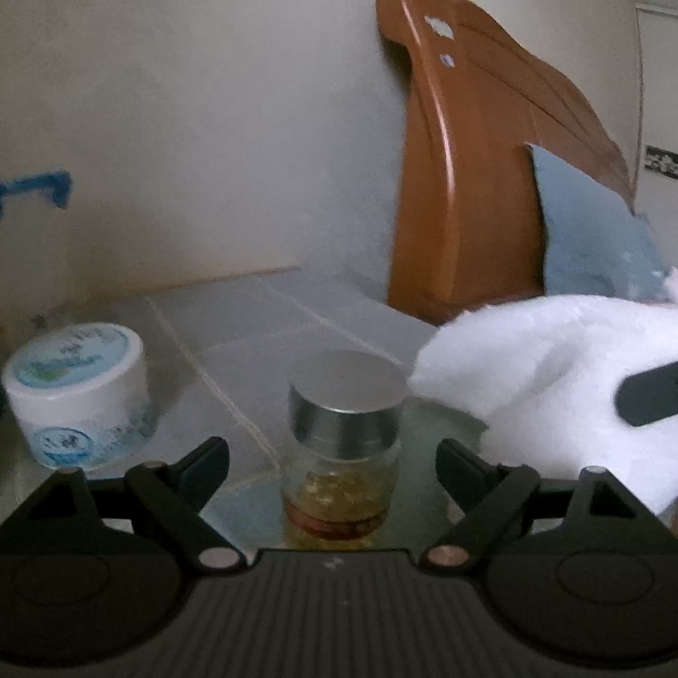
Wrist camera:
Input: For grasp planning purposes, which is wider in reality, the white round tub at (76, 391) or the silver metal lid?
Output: The white round tub
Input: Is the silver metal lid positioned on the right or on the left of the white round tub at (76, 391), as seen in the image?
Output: Right
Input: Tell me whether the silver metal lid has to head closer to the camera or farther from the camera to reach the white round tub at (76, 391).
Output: Farther
